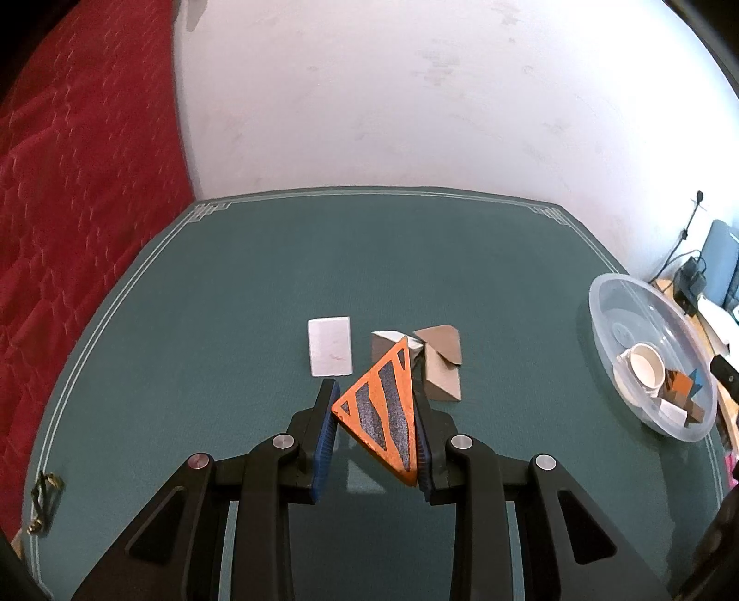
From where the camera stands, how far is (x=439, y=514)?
13.0cm

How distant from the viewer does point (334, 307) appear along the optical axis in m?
0.254

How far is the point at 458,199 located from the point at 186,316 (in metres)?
0.435

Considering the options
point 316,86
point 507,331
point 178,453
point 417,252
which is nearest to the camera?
point 178,453

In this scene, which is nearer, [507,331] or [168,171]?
[507,331]

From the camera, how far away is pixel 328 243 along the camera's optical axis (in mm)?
334

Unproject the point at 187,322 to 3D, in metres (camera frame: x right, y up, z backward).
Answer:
(-0.179, -0.009, -0.238)

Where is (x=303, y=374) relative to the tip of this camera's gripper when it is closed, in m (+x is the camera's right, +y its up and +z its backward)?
(-0.048, -0.010, -0.072)

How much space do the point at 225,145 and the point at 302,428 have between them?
1.938 ft

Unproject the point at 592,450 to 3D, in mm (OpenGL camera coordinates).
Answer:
(166, -102, -144)

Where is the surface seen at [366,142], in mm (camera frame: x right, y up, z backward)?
(-6, 310, -451)

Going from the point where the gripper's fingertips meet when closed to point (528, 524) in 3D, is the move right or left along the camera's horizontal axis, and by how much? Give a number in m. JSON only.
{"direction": "right", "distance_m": 0.041}

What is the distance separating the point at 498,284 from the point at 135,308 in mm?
416

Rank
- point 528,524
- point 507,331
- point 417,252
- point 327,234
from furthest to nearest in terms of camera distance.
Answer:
1. point 327,234
2. point 417,252
3. point 507,331
4. point 528,524

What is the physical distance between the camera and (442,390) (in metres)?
0.177

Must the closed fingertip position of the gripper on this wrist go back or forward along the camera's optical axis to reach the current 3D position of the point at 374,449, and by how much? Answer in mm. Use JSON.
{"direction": "back", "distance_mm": 46}

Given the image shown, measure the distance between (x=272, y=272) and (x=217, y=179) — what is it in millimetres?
385

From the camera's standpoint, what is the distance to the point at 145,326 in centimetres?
23.4

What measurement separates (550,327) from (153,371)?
0.371m

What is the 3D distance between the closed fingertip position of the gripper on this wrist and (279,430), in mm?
82

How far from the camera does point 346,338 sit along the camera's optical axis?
20.2 centimetres

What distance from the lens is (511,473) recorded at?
0.063 m

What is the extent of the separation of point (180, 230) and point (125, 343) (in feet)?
0.811

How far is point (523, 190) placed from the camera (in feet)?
1.568

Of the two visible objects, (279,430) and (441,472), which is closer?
(441,472)

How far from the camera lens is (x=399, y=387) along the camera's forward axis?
9.9cm

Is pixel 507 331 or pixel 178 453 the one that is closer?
pixel 178 453
